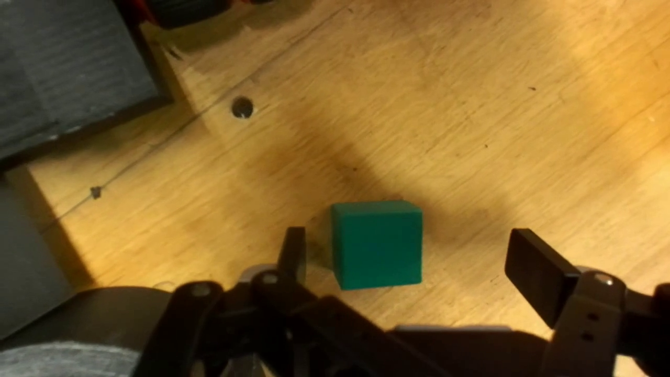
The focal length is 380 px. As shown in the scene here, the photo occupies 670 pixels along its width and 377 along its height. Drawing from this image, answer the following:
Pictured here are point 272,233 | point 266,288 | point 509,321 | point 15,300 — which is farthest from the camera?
point 509,321

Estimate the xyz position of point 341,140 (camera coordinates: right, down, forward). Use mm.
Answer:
(2, -22, 170)

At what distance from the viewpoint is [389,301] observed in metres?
0.183

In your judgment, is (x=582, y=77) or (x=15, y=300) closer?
(x=15, y=300)

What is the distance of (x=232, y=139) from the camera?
0.163m

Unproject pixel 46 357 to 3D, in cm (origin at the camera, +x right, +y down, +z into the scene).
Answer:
(-9.0, 5.2, 11.9)

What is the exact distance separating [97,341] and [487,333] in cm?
11.8

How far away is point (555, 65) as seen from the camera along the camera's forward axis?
17.8 cm

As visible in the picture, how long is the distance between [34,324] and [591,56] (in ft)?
0.831

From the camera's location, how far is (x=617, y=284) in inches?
4.50

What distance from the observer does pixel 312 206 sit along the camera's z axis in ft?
0.564

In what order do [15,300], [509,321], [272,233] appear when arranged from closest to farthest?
[15,300] → [272,233] → [509,321]

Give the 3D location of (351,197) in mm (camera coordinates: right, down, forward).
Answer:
(7, 3, 174)

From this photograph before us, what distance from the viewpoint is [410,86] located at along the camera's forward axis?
0.171 m

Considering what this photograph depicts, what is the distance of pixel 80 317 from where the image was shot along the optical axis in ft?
0.449

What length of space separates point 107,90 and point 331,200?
0.094 metres

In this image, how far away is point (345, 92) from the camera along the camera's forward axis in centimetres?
16.7

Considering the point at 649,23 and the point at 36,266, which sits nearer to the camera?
the point at 36,266

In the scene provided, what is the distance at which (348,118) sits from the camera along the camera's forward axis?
0.169 metres

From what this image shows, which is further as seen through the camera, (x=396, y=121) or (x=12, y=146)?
(x=396, y=121)

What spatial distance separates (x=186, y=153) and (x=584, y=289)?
0.490 feet

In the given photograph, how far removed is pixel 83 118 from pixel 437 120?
0.445 feet

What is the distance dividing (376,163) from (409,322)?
0.079 m
